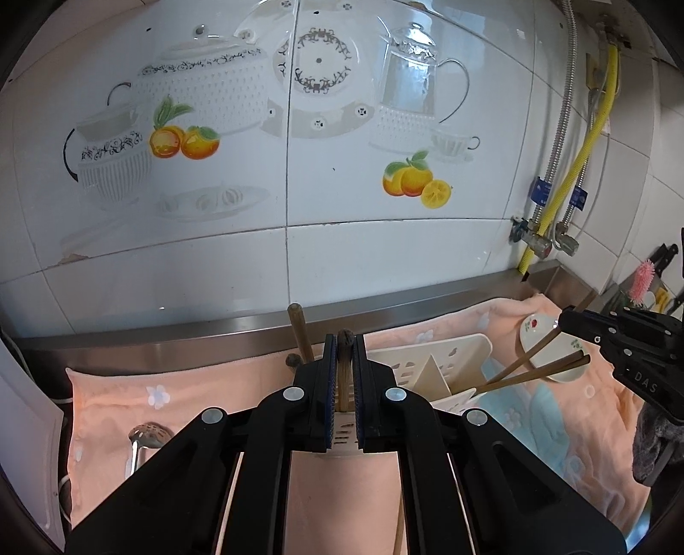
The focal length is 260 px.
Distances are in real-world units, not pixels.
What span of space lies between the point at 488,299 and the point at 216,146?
46.9 cm

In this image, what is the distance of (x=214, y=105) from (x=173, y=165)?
0.208 ft

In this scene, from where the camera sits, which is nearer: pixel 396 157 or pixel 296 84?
pixel 296 84

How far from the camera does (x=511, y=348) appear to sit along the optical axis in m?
0.422

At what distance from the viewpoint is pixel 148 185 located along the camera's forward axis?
0.584ft

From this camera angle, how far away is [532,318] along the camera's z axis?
1.490 ft

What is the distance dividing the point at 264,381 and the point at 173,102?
1.040ft

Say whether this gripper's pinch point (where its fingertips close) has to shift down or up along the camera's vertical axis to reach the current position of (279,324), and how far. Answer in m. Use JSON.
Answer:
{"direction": "down", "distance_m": 0.022}

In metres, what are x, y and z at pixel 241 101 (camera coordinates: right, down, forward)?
(-0.085, -0.144, 0.170)

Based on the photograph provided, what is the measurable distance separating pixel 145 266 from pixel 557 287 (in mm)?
808

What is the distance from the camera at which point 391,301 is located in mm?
350

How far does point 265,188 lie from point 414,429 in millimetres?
223

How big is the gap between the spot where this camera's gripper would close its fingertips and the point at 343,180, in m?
0.173

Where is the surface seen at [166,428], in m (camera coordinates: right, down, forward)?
(-0.234, 0.202, 0.245)

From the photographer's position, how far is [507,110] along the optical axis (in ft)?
0.810

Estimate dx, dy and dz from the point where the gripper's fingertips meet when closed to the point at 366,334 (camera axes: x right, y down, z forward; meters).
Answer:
(0.030, 0.044, 0.222)

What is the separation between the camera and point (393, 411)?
0.073 m

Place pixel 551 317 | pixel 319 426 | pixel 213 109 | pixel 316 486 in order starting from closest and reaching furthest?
pixel 319 426
pixel 213 109
pixel 316 486
pixel 551 317

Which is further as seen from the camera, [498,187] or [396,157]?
[498,187]

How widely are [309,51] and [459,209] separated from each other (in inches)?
10.29

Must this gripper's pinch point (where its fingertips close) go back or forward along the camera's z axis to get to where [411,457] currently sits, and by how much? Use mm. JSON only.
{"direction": "back", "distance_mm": 78}

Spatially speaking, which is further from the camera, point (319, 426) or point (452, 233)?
point (452, 233)

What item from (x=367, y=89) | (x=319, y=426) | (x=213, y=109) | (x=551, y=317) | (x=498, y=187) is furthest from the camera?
(x=551, y=317)

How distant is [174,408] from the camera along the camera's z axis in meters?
0.266

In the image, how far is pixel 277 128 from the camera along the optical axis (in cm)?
19.6

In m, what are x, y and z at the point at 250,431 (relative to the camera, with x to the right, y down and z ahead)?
(-0.025, 0.042, 0.059)

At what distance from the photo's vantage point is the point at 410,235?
0.315 metres
